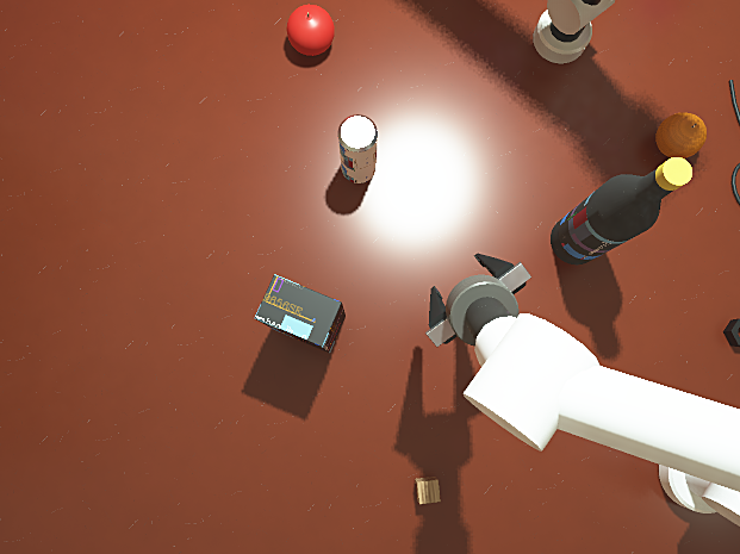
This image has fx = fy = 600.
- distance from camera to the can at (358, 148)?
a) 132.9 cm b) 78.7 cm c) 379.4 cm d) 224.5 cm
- b
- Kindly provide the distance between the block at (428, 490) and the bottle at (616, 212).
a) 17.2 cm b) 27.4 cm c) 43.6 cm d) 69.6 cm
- c
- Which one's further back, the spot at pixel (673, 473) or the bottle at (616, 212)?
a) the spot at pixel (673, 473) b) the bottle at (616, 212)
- a
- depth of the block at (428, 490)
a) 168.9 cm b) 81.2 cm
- b
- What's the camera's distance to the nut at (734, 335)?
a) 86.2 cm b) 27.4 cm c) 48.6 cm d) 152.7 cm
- a
